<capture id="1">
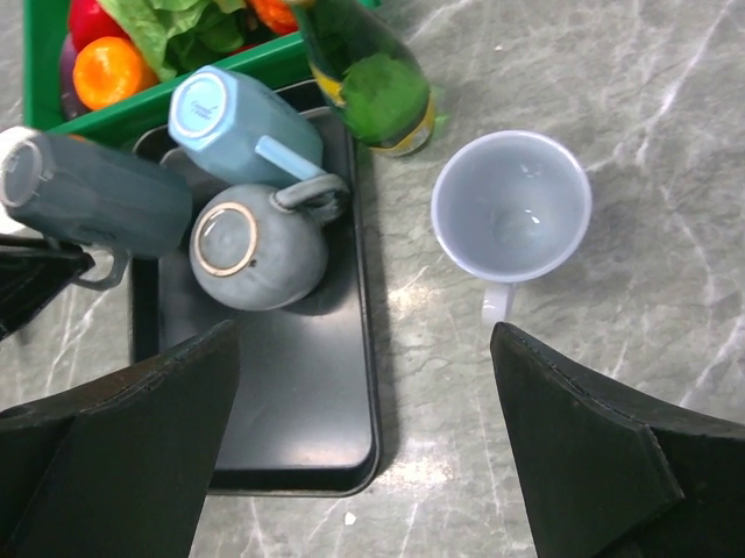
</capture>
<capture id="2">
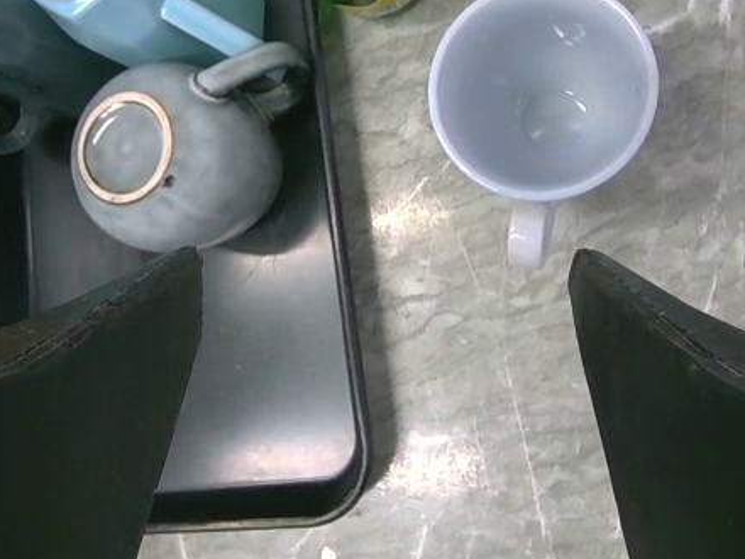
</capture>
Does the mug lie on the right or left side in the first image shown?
right
